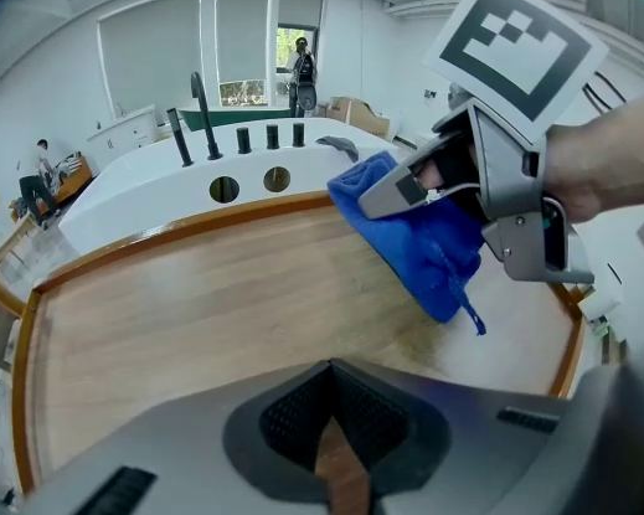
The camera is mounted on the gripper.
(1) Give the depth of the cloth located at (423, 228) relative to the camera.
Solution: Relative to the camera, the cloth located at (423, 228) sits at a depth of 5.6 inches.
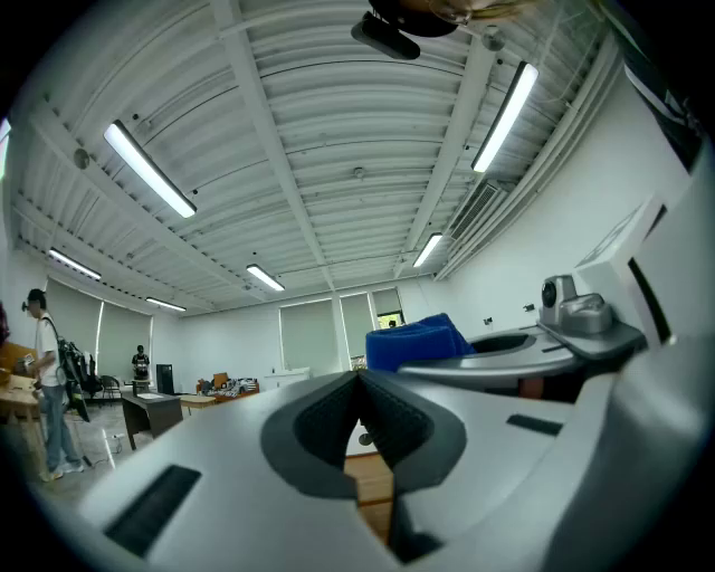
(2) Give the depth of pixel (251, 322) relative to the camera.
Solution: Relative to the camera, pixel (251, 322) sits at a depth of 164.2 inches.
